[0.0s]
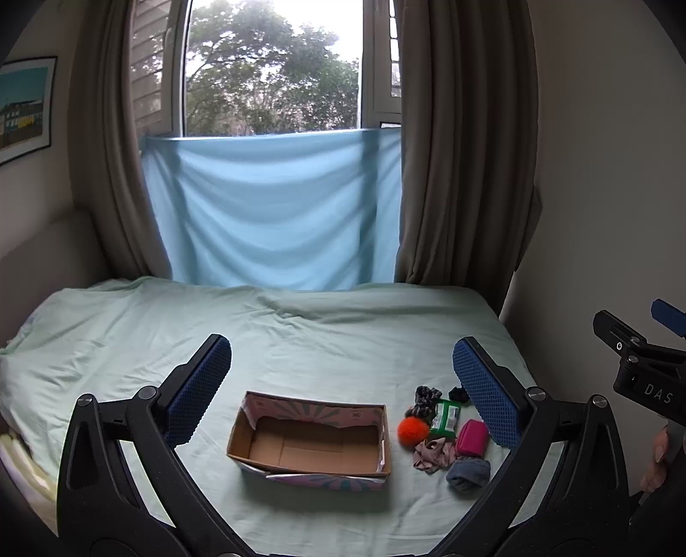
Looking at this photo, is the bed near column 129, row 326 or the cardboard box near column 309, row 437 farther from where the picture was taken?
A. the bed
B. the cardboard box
A
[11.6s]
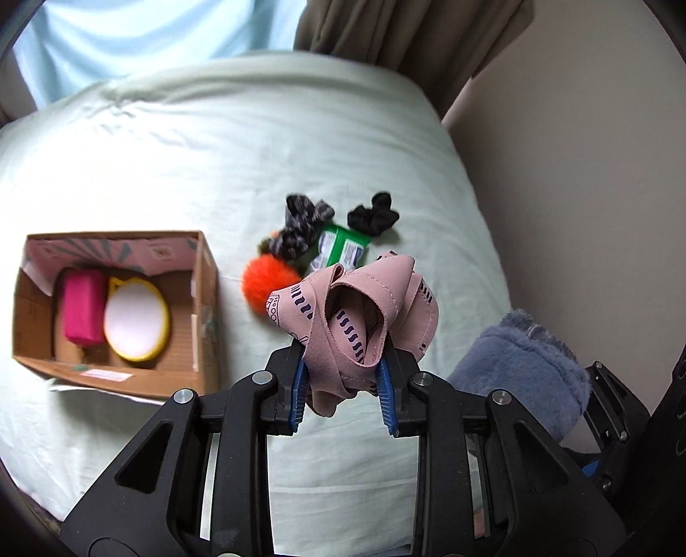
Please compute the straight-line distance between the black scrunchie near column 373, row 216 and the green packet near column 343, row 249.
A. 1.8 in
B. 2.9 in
B
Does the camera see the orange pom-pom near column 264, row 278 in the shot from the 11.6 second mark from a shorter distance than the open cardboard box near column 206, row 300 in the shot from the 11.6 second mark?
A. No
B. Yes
A
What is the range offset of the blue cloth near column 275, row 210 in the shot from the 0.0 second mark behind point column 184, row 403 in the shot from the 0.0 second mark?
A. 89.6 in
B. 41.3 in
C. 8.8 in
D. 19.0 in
B
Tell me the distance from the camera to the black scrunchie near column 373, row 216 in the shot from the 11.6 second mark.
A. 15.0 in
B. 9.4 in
A
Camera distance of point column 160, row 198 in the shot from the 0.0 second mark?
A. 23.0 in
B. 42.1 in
B
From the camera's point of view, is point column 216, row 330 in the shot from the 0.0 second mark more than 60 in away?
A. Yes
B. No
B
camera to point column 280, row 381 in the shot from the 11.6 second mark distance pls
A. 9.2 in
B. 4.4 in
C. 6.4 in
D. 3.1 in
D
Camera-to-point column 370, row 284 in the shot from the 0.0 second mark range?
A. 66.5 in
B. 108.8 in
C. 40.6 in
C
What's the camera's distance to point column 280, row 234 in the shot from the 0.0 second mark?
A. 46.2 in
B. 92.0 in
A
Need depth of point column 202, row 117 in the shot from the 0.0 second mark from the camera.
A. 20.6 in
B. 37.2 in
B
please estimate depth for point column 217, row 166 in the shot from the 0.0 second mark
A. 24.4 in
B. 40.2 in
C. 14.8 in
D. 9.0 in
B
